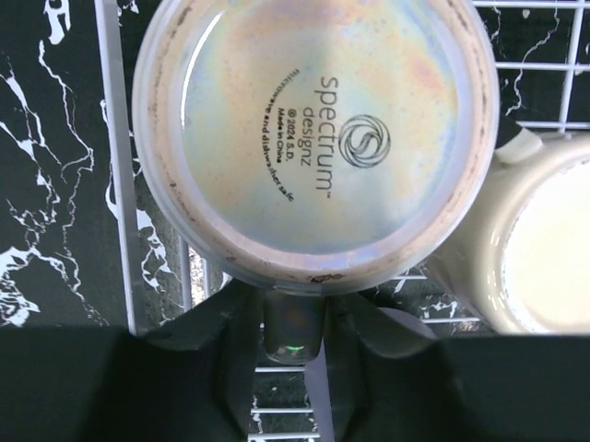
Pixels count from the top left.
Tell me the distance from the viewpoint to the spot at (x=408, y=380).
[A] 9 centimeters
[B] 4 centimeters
[B]
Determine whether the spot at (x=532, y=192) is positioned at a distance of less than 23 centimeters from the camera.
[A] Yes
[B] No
[A]
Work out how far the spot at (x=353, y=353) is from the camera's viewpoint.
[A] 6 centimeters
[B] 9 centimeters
[A]
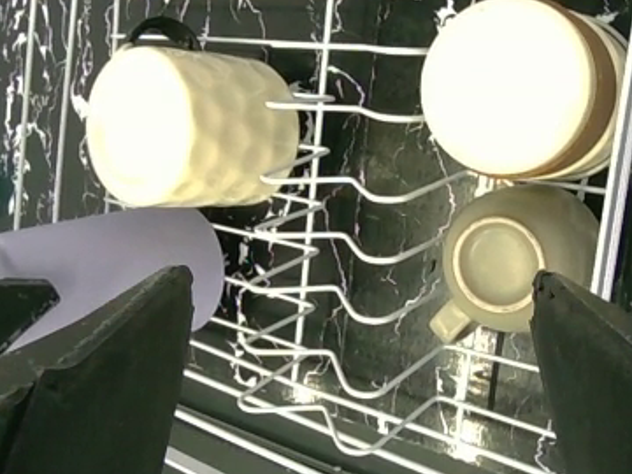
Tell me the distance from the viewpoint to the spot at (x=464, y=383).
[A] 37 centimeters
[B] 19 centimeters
[A]
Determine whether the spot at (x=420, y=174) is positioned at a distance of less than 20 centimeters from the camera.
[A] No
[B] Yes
[A]
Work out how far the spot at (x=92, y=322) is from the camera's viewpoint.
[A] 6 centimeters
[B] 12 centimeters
[B]
